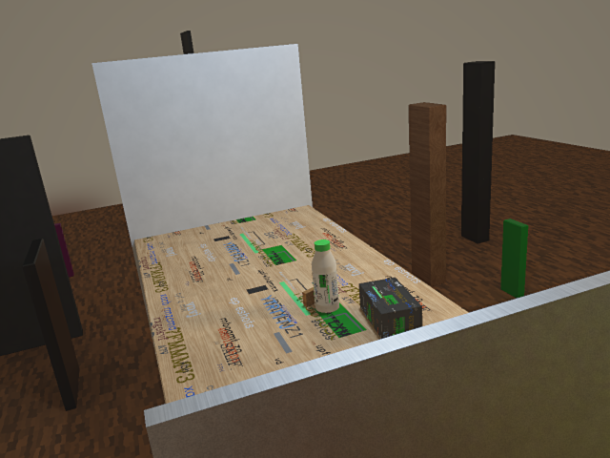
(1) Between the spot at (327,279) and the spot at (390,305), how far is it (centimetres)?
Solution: 14.0cm
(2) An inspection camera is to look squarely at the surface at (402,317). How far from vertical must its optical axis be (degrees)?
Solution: 90 deg
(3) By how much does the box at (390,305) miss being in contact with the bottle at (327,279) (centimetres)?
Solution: 4.2cm
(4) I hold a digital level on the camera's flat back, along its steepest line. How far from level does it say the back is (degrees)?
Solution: 70 deg
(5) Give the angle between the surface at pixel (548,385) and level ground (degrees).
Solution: 90 deg
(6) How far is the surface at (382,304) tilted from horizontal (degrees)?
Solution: 1 deg
